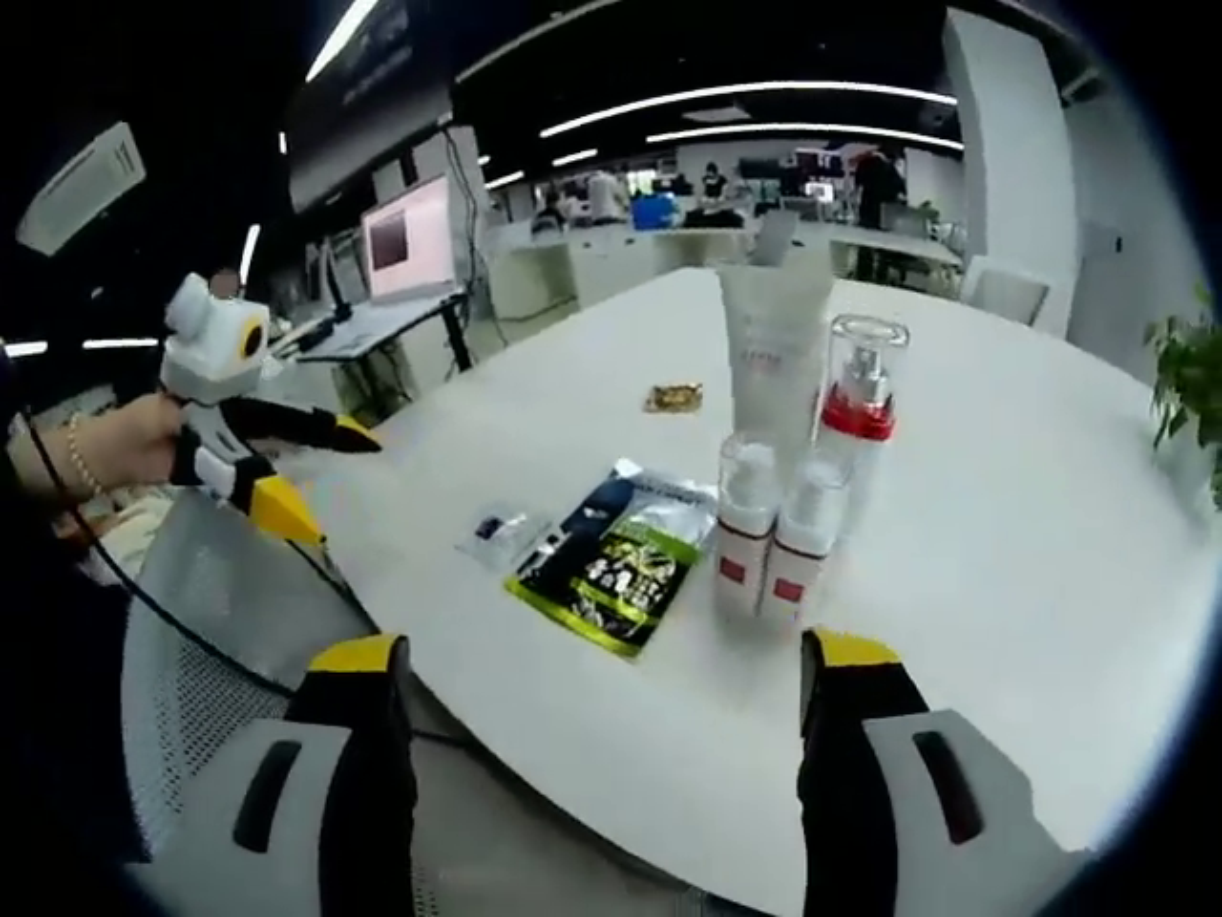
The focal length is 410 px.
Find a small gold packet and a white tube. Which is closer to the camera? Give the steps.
Small gold packet: at (669, 400), depth ~ 46.2 cm
White tube: at (774, 304), depth ~ 17.1 cm
Depths: 17.1 < 46.2
Answer: white tube
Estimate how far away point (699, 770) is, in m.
0.157
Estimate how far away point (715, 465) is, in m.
0.354
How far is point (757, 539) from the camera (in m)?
0.177
